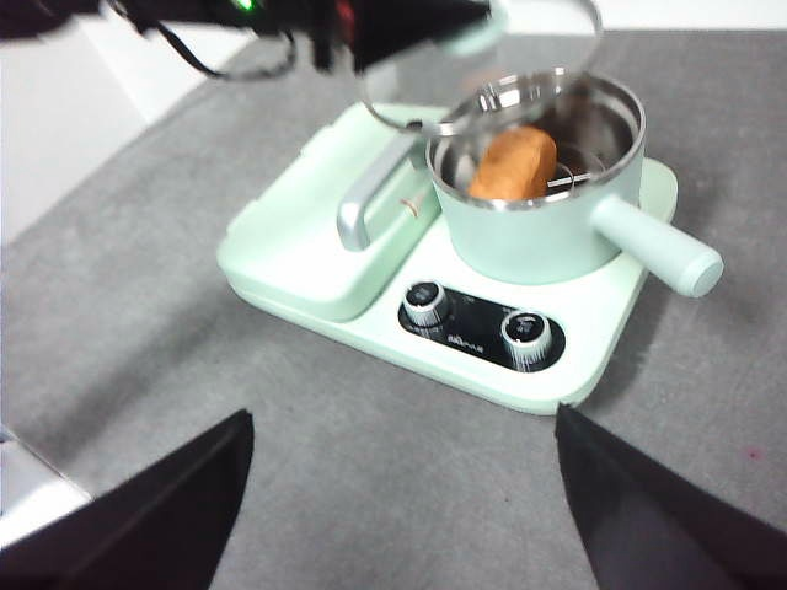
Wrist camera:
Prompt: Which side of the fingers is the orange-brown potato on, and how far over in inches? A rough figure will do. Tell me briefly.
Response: Should be 3 in to the right.

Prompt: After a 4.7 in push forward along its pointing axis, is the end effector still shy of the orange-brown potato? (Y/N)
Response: Y

